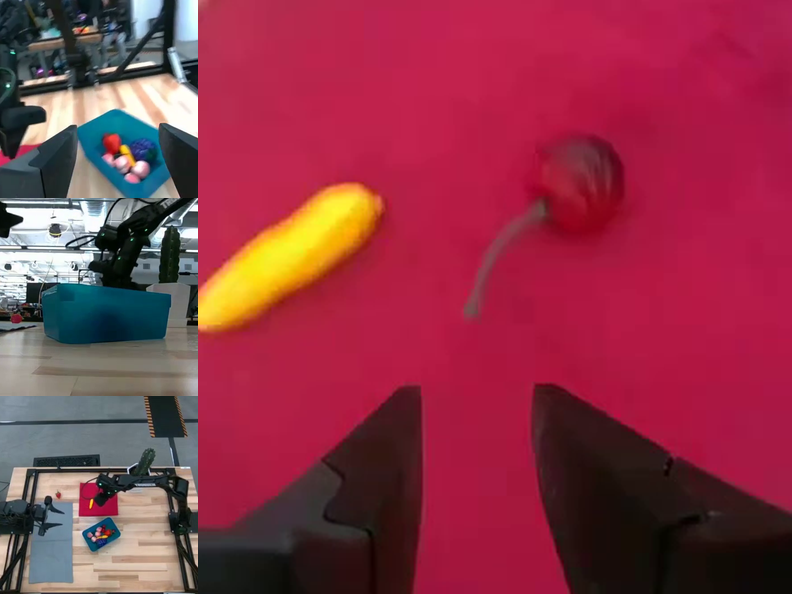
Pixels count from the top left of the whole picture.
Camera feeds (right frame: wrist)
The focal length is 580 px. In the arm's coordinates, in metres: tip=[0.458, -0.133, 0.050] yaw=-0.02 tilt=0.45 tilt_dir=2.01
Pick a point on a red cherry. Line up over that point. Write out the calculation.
Red cherry: at (581, 176)
Going straight down, the gripper lands at: (499, 383)
Error right in the picture ~ 0.022 m
Error up in the picture ~ 0.052 m
Picture right, in the arm's axes = (cos(yaw), sin(yaw)) = (cos(-0.02), sin(-0.02)) = (1.000, -0.020)
Picture up, in the arm's axes = (-sin(yaw), cos(yaw)) = (0.020, 1.000)
Move = error right * picture right + error up * picture up = 0.022 * (1.000, -0.020) + 0.052 * (0.020, 1.000) = (0.023, 0.052) m
New position = tip + move = (0.458, -0.133) + (0.023, 0.052) = (0.481, -0.081) m
Length of the move = sqrt(0.023**2 + 0.052**2) = 0.057 m
Lined up before the move (within 0.02 m)? 0.057 >= 0.02, so no
